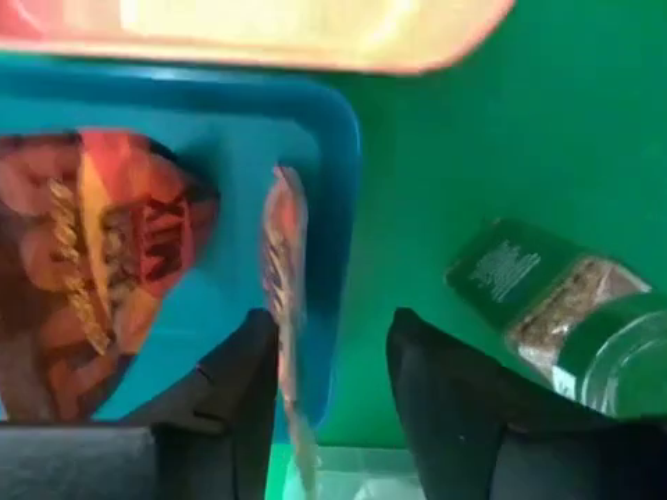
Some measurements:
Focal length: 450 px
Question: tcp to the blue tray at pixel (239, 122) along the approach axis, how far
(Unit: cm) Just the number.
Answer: 11.6

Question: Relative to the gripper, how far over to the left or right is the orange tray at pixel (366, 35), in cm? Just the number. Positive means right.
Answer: 2.2

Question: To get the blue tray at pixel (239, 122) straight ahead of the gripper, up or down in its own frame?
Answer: up

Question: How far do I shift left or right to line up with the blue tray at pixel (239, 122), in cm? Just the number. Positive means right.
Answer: -3.3

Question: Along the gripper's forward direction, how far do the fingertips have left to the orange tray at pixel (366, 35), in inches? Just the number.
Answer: 4.5

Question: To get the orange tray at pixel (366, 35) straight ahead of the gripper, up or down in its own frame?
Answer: up

